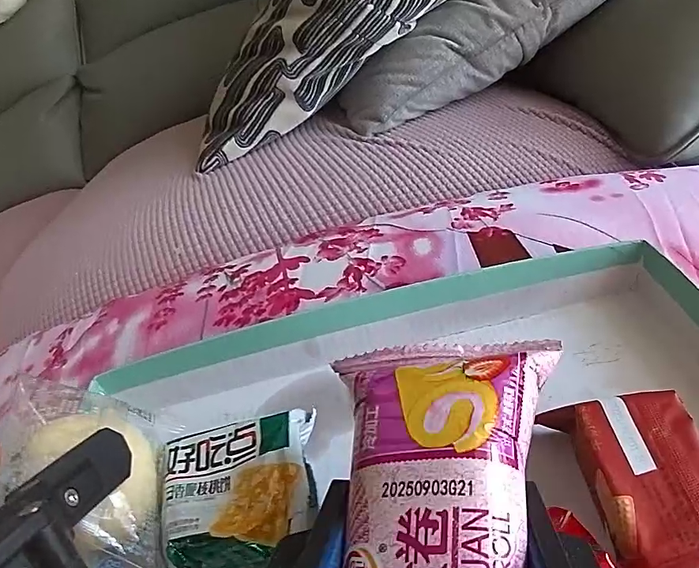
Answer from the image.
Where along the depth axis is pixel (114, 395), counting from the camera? about 223 mm
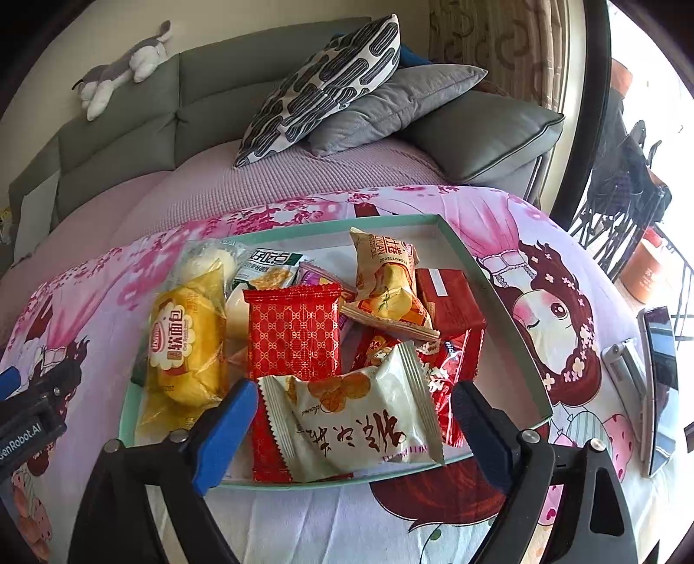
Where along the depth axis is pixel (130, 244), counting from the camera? about 340 mm
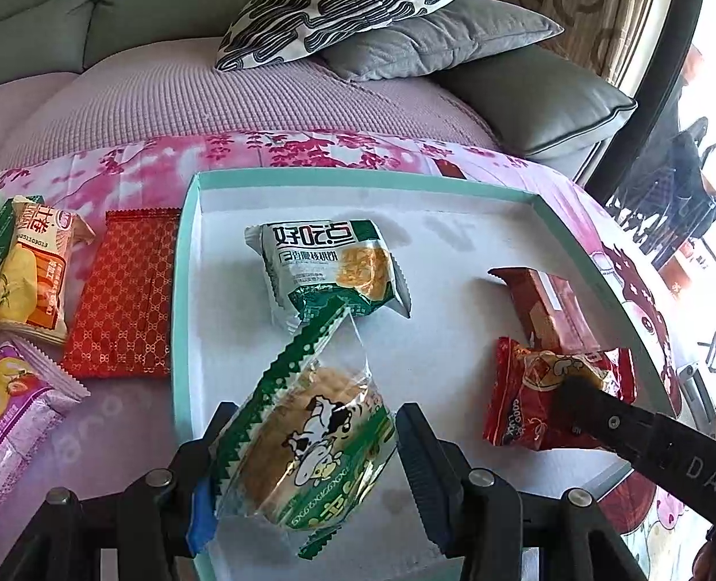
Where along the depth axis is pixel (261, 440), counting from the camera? about 80 mm
